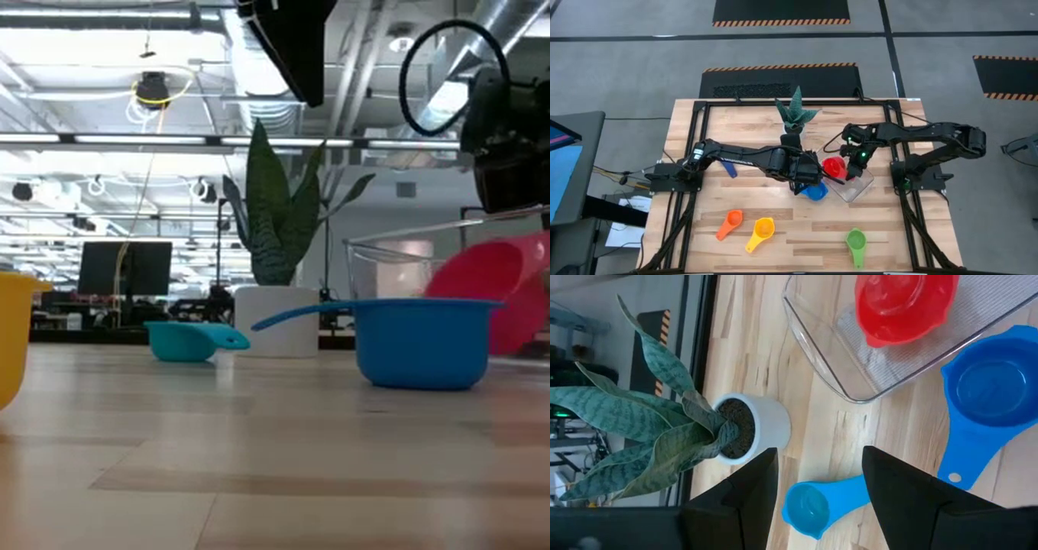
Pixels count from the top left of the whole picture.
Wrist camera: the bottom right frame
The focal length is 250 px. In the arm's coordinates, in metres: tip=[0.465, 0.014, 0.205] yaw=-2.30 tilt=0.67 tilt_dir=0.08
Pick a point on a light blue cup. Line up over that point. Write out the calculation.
Light blue cup: at (813, 503)
Spot straight below the gripper: (894, 445)
Offset right in the picture: about -0.103 m
Offset up in the picture: about -0.077 m
Picture right, in the arm's axes = (cos(yaw), sin(yaw)) = (cos(-2.30), sin(-2.30)) = (-0.666, -0.746)
Picture up, in the arm's axes = (-sin(yaw), cos(yaw)) = (0.746, -0.666)
Move = offset right * picture right + offset up * picture up = -0.103 * (-0.666, -0.746) + (-0.077) * (0.746, -0.666) = (0.011, 0.128) m
Goal = tip + move = (0.465, 0.014) + (0.011, 0.128) = (0.476, 0.142) m
Length of the move = sqrt(0.011^2 + 0.128^2) = 0.128 m
Already lined up (within 0.02 m)? 0.128 >= 0.02, so no
